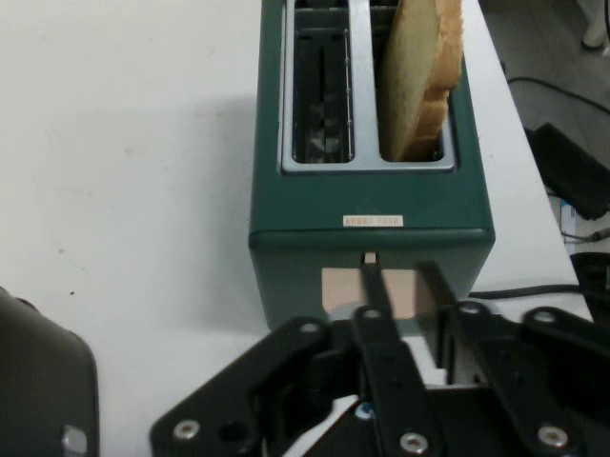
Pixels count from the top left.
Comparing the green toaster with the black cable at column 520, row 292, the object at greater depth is the black cable.
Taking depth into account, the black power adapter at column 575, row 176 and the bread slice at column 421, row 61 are 0.901 m apart.
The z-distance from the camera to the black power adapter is 1.090 m.
